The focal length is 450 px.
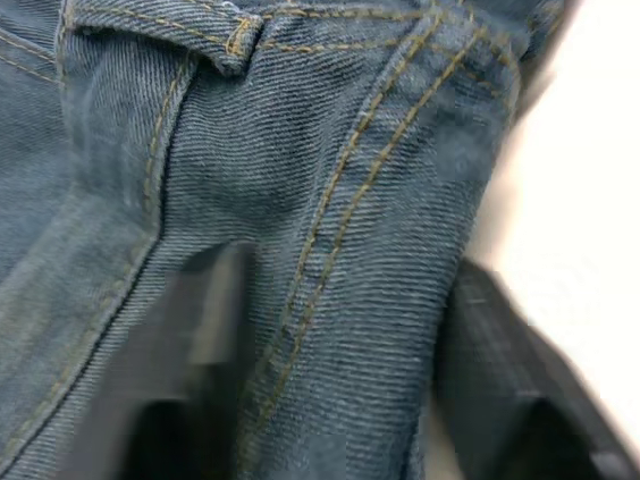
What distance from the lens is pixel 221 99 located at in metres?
0.090

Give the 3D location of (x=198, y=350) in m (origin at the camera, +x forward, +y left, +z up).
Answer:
(0.060, 0.017, -0.015)

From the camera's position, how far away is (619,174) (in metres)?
0.101

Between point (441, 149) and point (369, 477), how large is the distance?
53 mm

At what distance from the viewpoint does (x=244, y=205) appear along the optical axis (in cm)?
9.1

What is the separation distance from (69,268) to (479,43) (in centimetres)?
9.5

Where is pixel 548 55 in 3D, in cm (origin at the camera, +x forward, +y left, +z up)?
(11.9, -6.1, 4.9)

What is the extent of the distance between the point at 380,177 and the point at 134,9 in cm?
6.2

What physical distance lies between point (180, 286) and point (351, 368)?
0.031 metres

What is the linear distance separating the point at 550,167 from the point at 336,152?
58mm

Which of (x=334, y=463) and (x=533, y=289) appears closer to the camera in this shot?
(x=334, y=463)

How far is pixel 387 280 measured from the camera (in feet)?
0.237

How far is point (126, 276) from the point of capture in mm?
93

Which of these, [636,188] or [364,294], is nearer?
[364,294]

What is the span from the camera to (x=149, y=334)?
0.063 meters

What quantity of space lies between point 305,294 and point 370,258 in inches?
0.52

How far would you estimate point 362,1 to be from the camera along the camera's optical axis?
0.086 m

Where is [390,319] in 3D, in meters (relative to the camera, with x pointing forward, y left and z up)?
(0.071, -0.011, -0.012)

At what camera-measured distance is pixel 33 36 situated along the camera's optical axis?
12.4 centimetres

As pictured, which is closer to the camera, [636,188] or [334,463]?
[334,463]

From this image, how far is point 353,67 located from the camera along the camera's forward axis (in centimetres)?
8.2
